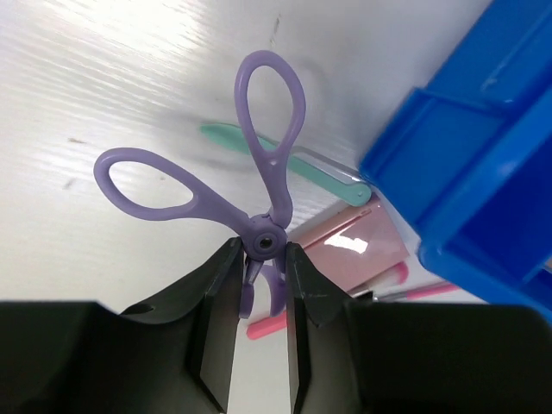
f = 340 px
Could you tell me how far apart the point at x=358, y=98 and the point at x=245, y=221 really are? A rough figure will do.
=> Around 0.09 metres, point to point.
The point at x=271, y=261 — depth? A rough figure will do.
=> 0.16 metres or so.
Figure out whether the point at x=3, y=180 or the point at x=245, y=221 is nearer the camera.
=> It looks like the point at x=245, y=221 is nearer.
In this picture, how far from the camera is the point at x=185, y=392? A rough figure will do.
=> 0.07 metres, roughly.
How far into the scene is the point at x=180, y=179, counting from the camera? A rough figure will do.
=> That's 0.14 metres.
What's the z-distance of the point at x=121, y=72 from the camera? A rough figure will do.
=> Looks like 0.16 metres.
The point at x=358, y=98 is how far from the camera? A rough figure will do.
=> Close to 0.18 metres.
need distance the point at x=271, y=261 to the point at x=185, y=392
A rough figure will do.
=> approx 0.10 metres
